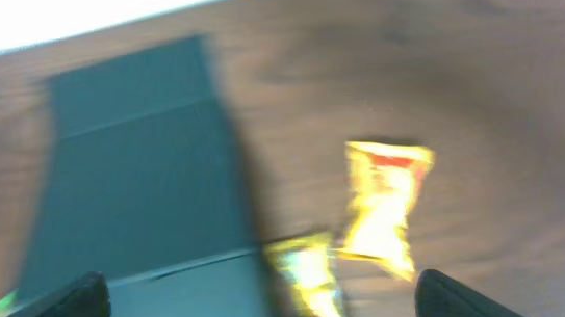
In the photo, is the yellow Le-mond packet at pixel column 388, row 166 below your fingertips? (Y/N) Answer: N.
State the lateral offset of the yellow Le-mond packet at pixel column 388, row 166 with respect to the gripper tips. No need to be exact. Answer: Right: 13 centimetres.
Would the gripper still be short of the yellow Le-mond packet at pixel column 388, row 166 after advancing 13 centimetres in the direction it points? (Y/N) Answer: Y.
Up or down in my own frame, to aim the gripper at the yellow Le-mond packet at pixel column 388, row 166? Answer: Down.
